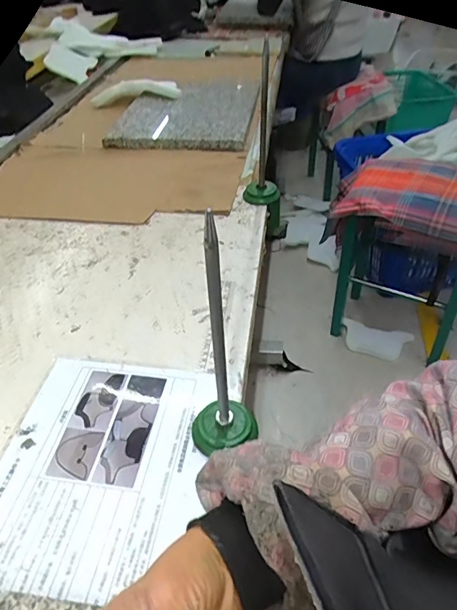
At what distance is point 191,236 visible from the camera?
0.696 metres

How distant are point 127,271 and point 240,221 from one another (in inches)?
7.89

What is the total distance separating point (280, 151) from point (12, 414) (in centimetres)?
188.5

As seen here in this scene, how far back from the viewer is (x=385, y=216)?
44.06 inches

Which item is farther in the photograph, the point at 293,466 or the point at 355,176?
the point at 355,176

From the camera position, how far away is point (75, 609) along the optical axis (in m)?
0.312

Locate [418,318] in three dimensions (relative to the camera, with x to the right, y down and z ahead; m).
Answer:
(0.643, 0.045, 1.540)

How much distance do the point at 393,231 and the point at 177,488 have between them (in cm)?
94.9

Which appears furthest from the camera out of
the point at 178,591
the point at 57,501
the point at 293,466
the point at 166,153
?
the point at 166,153

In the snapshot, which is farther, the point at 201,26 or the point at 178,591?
the point at 201,26

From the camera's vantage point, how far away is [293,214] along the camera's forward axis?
6.437 ft

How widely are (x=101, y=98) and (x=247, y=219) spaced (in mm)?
676

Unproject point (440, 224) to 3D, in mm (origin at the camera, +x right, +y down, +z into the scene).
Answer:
(505, -191, 1080)

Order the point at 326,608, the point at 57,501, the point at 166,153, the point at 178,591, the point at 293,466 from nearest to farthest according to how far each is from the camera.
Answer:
the point at 326,608 < the point at 178,591 < the point at 293,466 < the point at 57,501 < the point at 166,153

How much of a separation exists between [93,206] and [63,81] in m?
0.832

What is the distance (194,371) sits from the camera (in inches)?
19.49

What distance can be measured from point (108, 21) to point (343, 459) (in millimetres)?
1932

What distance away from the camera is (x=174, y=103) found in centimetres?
106.5

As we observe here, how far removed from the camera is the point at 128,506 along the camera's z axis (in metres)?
0.389

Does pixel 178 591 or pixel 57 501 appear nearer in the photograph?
pixel 178 591

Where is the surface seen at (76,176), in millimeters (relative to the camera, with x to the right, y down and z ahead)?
(-285, -241, 849)

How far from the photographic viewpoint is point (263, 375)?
138.4cm

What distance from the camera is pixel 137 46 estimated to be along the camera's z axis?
153.7 cm
